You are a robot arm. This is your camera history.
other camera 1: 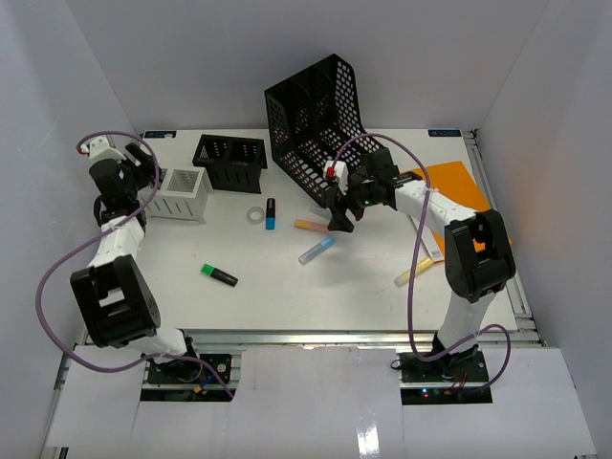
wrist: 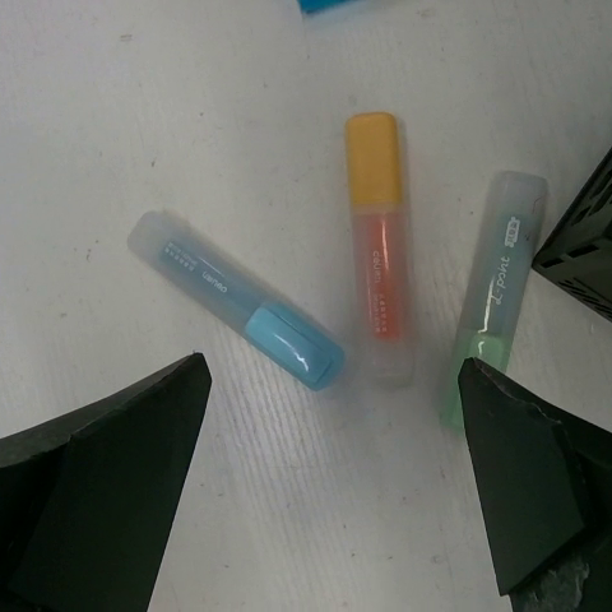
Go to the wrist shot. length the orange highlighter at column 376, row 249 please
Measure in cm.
~12.3 centimetres

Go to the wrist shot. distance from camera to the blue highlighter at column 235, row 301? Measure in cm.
~22.9 centimetres

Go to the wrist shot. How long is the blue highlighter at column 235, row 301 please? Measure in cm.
~12.0 centimetres

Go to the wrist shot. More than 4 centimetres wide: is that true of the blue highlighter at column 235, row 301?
Nope

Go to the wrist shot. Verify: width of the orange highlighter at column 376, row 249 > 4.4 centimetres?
Nope

